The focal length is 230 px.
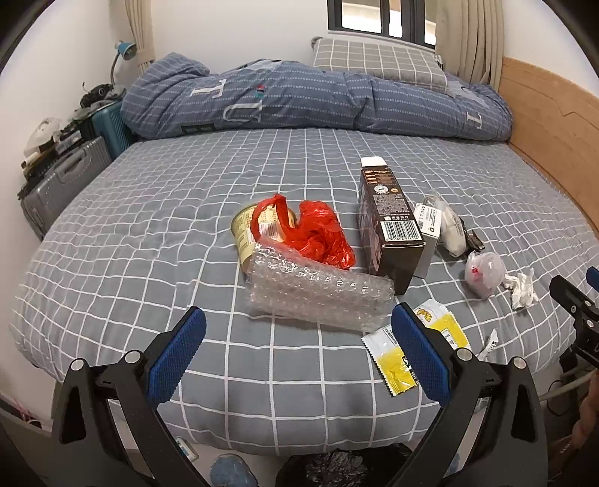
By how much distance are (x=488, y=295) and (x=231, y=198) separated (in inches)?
17.90

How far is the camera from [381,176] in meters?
0.282

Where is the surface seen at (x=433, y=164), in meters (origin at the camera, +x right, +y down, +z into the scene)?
(0.397, -0.238, 0.558)

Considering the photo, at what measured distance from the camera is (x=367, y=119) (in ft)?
2.329

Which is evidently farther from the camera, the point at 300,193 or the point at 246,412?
the point at 300,193

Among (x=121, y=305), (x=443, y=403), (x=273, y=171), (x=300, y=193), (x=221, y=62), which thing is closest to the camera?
(x=443, y=403)

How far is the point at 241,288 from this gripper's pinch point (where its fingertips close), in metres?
0.154

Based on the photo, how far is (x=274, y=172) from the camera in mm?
497

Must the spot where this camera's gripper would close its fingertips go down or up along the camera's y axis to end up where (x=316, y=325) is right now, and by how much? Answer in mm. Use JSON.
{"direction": "down", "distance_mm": 49}

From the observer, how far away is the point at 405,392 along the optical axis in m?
0.171

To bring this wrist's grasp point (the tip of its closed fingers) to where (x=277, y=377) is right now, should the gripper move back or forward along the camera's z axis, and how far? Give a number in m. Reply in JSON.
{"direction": "forward", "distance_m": 0.061}

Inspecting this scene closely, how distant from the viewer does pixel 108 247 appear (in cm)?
32.0

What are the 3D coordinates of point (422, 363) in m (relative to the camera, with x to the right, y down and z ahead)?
(0.050, 0.046, 0.073)

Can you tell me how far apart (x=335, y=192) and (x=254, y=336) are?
30.0 centimetres

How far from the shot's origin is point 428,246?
243 millimetres

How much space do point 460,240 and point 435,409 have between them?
0.754 ft

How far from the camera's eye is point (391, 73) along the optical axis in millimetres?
697

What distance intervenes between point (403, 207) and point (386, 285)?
0.092 meters

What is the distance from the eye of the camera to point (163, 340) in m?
0.075

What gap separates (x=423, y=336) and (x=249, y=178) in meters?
0.466

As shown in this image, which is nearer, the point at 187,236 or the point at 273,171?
the point at 187,236

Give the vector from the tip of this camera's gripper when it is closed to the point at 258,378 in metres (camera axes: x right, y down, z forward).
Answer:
(-0.036, 0.091, 0.060)

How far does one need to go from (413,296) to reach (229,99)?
0.829 meters

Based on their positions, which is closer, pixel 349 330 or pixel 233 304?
pixel 349 330

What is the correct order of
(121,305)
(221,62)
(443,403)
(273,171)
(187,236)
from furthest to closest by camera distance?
(221,62) > (273,171) > (187,236) > (121,305) > (443,403)

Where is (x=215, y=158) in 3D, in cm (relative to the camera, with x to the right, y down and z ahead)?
(-23.1, -25.0, 59.3)

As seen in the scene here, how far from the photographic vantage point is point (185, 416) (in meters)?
0.166
